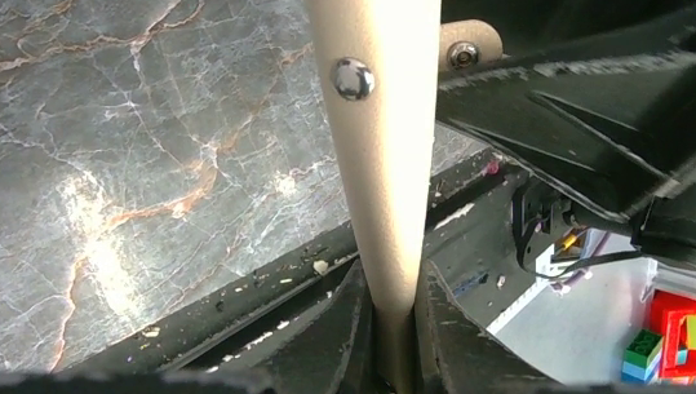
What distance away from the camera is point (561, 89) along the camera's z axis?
15.8 centimetres

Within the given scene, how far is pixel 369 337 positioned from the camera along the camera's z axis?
3.58 inches

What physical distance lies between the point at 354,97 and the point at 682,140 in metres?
0.12

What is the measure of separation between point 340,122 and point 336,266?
9.22 inches

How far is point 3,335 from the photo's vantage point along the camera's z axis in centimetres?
20.2

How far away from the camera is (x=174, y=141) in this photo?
0.23 metres

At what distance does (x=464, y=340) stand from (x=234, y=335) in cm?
20.6

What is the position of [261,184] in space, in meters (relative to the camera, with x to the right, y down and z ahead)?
(-0.039, -0.006, 0.263)

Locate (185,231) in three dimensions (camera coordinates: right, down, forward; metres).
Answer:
(-0.067, 0.015, 0.241)

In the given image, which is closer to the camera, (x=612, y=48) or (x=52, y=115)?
(x=612, y=48)

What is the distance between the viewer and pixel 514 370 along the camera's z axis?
0.248 feet

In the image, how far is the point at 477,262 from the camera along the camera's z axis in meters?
0.41

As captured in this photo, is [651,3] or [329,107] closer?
[329,107]

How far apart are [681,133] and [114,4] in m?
0.19

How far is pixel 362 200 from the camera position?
94 mm

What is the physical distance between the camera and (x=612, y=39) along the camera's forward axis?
0.15m

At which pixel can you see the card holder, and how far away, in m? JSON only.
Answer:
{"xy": [382, 149], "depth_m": 0.088}

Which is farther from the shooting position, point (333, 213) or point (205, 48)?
point (333, 213)
